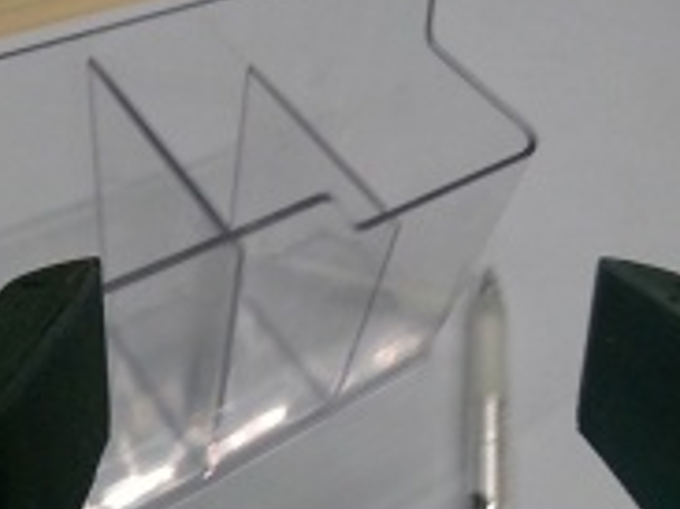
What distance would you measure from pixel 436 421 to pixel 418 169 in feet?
0.247

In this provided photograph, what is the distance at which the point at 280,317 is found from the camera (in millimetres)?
172

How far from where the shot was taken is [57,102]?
0.171 meters

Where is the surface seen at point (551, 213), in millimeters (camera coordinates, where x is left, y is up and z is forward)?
(-78, 15, 304)

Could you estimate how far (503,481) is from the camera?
0.756 feet

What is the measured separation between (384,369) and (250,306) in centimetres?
9.5

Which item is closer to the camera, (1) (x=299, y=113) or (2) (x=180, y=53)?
(2) (x=180, y=53)

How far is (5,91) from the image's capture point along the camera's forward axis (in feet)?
0.528

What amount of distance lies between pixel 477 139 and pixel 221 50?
0.066 metres

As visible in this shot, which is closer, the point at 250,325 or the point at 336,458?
the point at 250,325

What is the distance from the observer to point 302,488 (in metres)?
0.218

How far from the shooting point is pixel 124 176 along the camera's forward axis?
19.7 centimetres

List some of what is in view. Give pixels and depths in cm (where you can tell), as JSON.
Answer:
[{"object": "organizer", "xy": [224, 213]}, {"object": "pen", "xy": [477, 507], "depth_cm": 22.3}]

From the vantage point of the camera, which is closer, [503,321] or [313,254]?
[313,254]

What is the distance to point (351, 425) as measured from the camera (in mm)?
233

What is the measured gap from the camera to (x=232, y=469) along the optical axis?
0.714ft

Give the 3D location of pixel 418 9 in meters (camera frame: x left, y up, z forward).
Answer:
(-0.019, 0.061, 0.206)

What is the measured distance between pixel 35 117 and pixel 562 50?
0.267 meters
